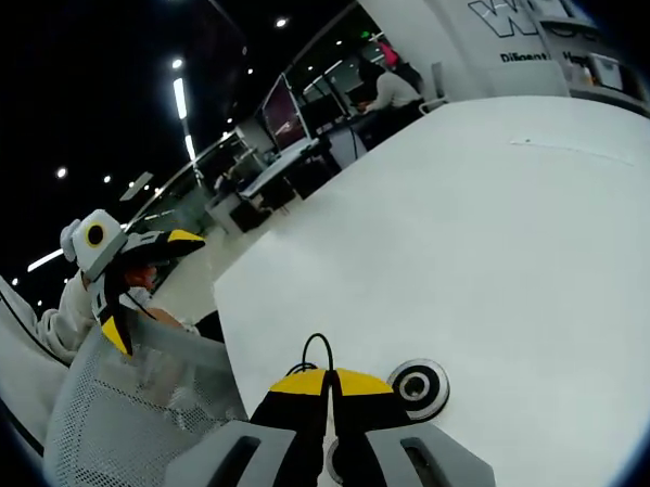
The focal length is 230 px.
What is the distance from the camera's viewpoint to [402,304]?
0.193 meters

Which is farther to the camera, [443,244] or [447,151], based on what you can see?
[447,151]

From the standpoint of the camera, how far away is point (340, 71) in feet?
11.184

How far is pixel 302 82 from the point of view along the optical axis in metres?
3.717

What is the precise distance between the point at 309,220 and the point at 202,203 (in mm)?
5271

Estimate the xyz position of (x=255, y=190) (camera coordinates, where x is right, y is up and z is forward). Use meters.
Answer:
(-0.188, 0.145, 0.590)

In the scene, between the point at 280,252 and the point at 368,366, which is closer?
the point at 368,366

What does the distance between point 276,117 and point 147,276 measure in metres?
0.711

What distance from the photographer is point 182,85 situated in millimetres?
1946

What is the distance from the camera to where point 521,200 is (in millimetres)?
193

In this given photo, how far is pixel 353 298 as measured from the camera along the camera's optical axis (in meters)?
0.232

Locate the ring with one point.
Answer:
(429, 406)

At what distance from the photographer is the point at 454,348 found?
0.133 metres

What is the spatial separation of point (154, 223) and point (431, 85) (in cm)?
582.1

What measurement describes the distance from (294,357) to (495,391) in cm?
18.3

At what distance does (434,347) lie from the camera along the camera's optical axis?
144mm

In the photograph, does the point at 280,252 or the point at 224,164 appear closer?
the point at 280,252

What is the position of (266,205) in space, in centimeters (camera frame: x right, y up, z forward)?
(-100.0, 65.2, 379.5)
